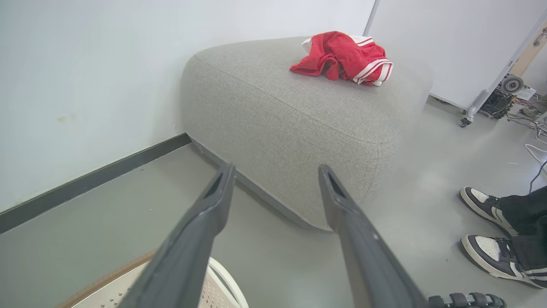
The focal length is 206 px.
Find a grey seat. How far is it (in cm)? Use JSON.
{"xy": [299, 110], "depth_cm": 37.7}
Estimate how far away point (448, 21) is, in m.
1.25
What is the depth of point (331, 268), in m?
0.49
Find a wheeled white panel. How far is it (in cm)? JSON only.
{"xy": [470, 115], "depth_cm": 133.8}
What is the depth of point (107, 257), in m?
0.41
